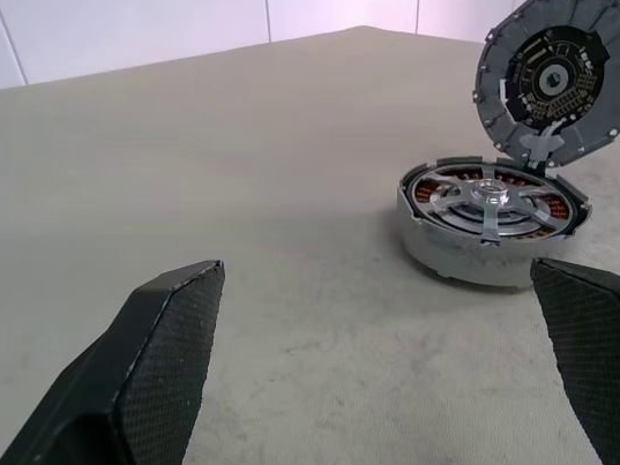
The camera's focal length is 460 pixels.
camera to pixel [409, 207] distance pls
Spell it out.
Answer: eight inches
How far from pixel [528, 199] is pixel [162, 354]? Spell it out.
Answer: eight inches
Determine whether pixel [162, 354] is positioned farther from the camera than pixel [528, 199].
Answer: no
how far away is pixel [344, 0] from the camera in this shot
Spell it out.
Answer: thirty-three inches
Say how far pixel [409, 207] is from pixel [520, 89]. Spell it out.
Answer: four inches
What distance separates pixel [470, 355] from the camera? Spell it out.
Answer: six inches
Depth estimate for pixel [194, 314], please. Spell it out.
Answer: three inches
